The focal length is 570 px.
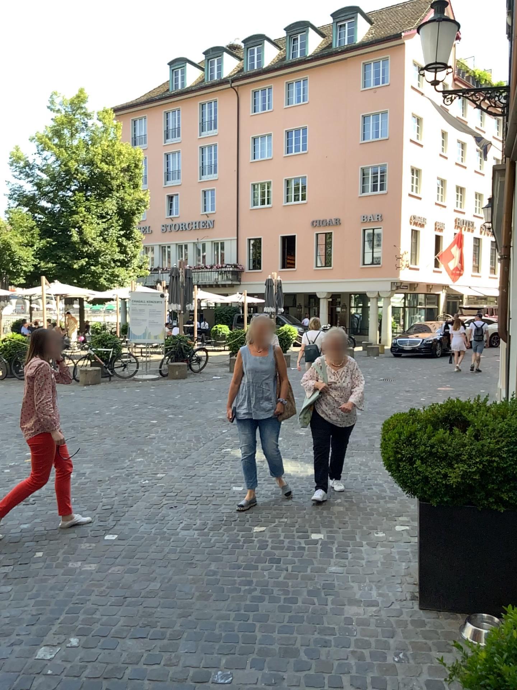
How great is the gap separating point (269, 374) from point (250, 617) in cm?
210

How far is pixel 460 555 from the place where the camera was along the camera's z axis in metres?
3.12

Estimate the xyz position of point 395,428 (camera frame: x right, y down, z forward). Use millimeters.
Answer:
(802, 503, 3383)

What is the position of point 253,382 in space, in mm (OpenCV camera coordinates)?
(-54, 334, 4836)

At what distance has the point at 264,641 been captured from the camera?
2.87 meters

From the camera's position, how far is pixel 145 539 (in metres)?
4.20

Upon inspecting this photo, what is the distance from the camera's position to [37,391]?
434 cm

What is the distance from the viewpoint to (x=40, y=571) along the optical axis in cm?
369

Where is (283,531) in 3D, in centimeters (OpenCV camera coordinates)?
(17, 142, 434)

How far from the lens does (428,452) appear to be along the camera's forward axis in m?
3.15

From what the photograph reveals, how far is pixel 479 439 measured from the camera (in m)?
3.03

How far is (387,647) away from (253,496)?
6.90ft

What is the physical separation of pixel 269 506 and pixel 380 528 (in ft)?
3.20

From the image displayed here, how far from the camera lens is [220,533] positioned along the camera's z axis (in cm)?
429

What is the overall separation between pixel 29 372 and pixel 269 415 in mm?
1940

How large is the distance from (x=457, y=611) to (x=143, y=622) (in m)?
1.69

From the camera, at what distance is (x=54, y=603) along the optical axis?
10.7 feet
